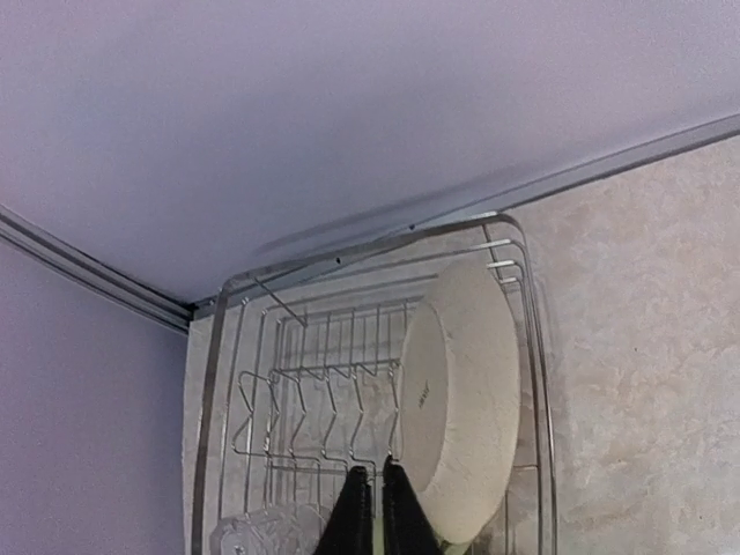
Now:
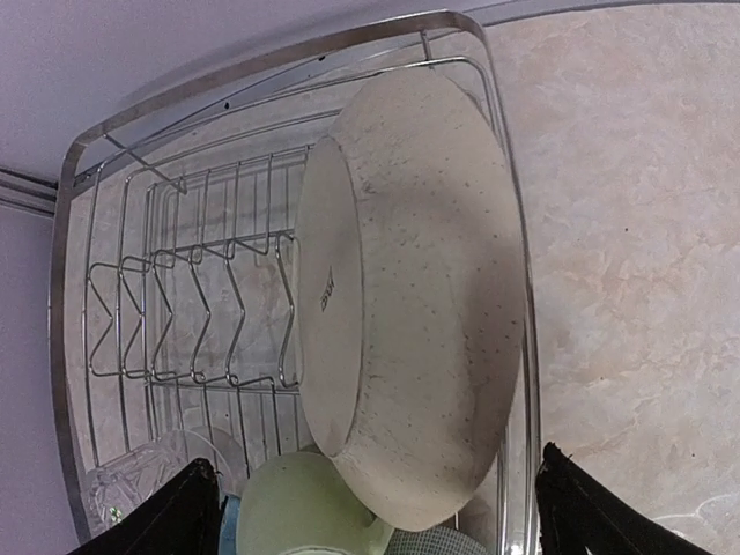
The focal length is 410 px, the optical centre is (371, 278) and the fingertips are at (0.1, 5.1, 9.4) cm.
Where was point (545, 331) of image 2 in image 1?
[574, 428]
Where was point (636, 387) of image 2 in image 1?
[647, 466]
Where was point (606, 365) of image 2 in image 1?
[622, 451]
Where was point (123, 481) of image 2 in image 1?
[254, 527]
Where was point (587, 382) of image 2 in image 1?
[608, 464]
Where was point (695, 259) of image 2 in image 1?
[691, 364]
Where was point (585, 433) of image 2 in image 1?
[607, 503]
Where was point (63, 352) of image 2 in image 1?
[207, 436]
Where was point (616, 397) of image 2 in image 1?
[631, 474]
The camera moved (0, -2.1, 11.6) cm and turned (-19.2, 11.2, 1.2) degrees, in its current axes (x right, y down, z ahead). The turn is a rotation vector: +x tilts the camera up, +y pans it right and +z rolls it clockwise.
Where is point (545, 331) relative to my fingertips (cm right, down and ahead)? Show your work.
Same point in image 1: (574, 428)
Lens distortion: too large to triangulate
Estimated depth ≈ 24.6 cm
Right of the camera ≈ 11.2 cm
Down from the camera ≈ 3.4 cm
From the fingertips = (right, down, depth) − fingertips = (11.2, 3.4, 24.6) − (0.1, 5.1, 9.4) = (11.1, -1.7, 15.2) cm
Is that point where the fingertips would close? no
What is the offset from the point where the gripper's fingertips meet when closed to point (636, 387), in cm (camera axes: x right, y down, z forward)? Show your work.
Same point in image 1: (647, 466)
Lens distortion: too large to triangulate
Estimated depth ≈ 22.4 cm
Right of the camera ≈ 17.5 cm
Down from the camera ≈ 7.2 cm
From the fingertips = (right, down, depth) − fingertips = (17.5, 7.2, 22.4) − (0.1, 5.1, 9.4) = (17.4, 2.1, 13.0) cm
Is that point where the fingertips would close? no
